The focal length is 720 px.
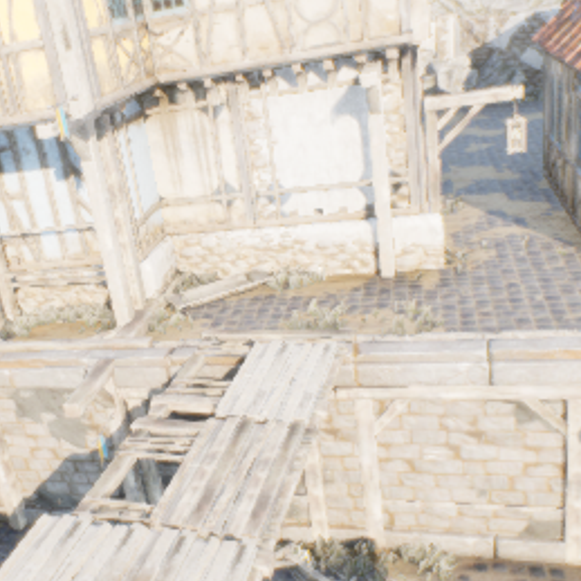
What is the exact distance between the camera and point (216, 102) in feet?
43.0

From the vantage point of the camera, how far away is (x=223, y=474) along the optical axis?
7930 millimetres

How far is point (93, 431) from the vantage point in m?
11.9

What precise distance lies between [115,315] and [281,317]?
2.87 metres

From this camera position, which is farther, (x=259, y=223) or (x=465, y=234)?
(x=465, y=234)

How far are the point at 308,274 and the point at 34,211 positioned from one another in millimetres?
5338

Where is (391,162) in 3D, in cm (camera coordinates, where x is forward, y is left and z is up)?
(1321, -168, 226)

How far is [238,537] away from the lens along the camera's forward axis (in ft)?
23.1

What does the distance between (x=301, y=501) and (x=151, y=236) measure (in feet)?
18.1

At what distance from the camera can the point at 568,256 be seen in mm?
13473

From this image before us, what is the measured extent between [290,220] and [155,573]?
832 centimetres

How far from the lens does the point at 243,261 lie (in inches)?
555

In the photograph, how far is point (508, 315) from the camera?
11579 millimetres

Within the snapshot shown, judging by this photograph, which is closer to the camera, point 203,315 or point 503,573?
point 503,573

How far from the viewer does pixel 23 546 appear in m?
7.02

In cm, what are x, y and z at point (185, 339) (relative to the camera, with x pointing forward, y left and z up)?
(1177, 179, -82)

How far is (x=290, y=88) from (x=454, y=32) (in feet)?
62.0

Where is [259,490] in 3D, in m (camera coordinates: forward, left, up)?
(7.68, 0.38, -2.11)

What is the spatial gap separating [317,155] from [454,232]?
12.1ft

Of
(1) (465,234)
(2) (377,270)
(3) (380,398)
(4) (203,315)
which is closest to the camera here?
(3) (380,398)

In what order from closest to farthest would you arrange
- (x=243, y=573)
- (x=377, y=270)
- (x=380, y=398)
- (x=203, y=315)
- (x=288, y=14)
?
(x=243, y=573), (x=380, y=398), (x=288, y=14), (x=203, y=315), (x=377, y=270)

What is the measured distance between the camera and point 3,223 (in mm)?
13031

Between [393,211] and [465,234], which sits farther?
[465,234]
